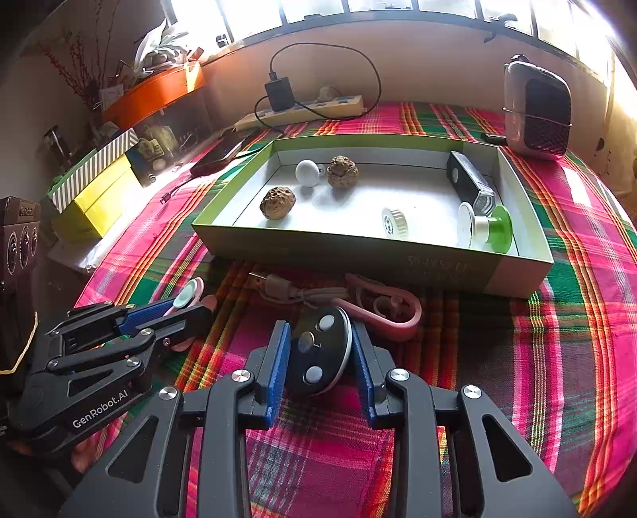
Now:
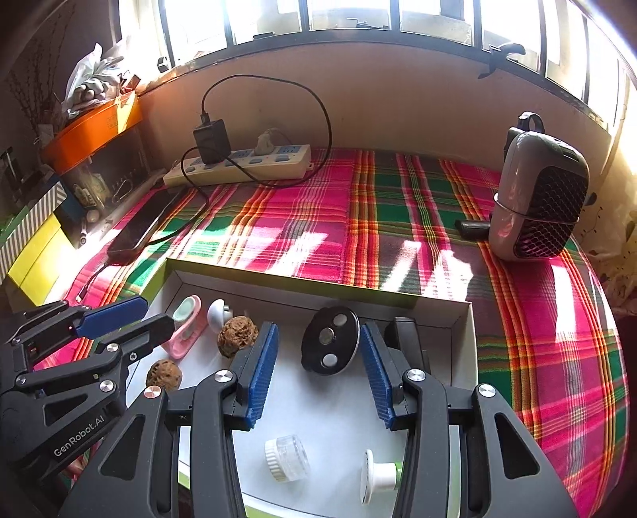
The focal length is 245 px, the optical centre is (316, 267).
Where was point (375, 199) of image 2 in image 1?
[420, 124]
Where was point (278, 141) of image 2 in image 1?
[334, 94]
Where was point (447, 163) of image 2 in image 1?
[471, 110]
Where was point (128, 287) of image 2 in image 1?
[218, 184]
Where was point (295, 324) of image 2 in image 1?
[382, 171]
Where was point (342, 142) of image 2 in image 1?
[386, 96]
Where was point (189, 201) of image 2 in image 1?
[265, 135]
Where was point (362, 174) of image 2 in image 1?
[406, 113]
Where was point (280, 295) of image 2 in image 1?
[369, 153]
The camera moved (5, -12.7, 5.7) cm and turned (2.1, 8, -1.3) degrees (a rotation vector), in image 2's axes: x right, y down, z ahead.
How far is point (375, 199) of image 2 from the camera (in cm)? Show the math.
In image 1: (420, 124)
Lens distortion: too large to triangulate
Depth: about 28.0 cm
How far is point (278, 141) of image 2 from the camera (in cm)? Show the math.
In image 1: (334, 94)
Lens distortion: too large to triangulate
Depth: about 36.7 cm
